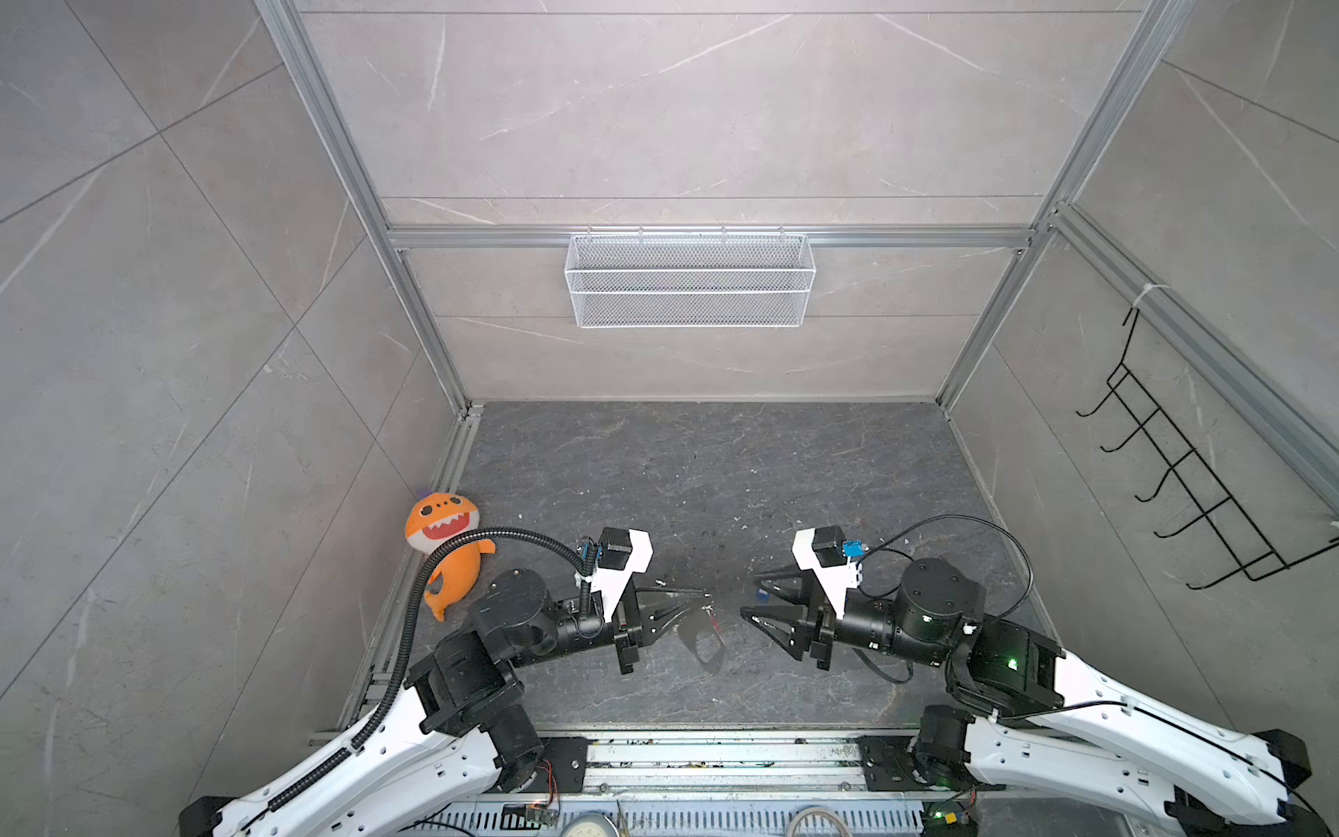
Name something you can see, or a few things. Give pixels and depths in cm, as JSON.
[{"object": "black wire hook rack", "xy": [1151, 420], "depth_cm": 73.3}]
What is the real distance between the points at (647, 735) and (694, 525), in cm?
37.9
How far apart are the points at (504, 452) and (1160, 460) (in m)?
1.15
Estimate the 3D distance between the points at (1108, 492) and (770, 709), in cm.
64.9
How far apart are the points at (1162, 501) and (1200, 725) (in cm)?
39.9
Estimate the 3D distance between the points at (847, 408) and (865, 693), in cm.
64.5
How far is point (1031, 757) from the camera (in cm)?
58.6
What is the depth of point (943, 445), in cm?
115.8
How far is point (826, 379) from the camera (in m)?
1.22
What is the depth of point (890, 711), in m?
0.80
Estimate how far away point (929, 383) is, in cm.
123.5
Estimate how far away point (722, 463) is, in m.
1.11
